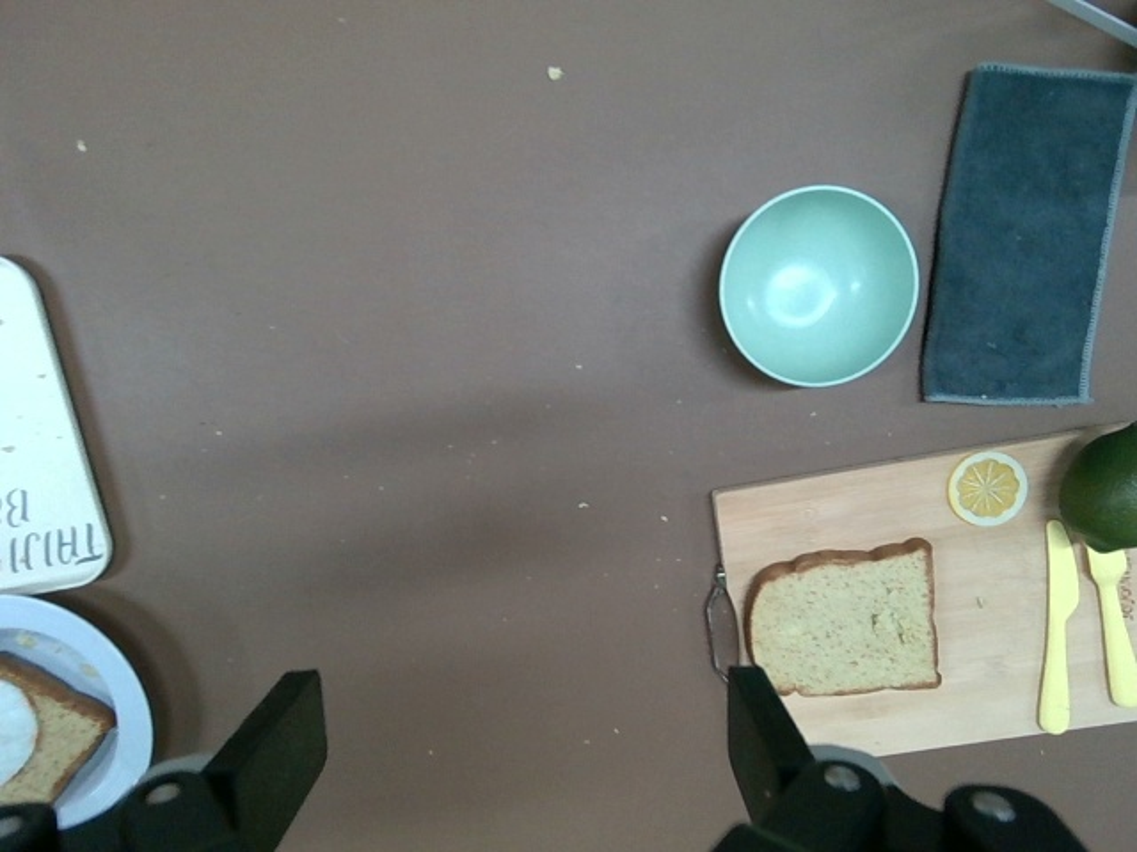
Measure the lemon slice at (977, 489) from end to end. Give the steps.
Actual span ≈ 5.9 cm
Edge pixels: (949, 489), (1027, 489)
Span in the image = 1027 − 949 = 78 px
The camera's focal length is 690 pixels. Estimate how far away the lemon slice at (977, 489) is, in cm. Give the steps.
Distance = focal length × actual span / span in the image = 690 × 5.9 / 78 = 52.2 cm
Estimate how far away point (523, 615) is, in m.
0.55
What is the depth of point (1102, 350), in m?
0.51
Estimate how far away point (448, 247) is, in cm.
51.4
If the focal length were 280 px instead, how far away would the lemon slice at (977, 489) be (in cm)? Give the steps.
Distance = focal length × actual span / span in the image = 280 × 5.9 / 78 = 21.2 cm
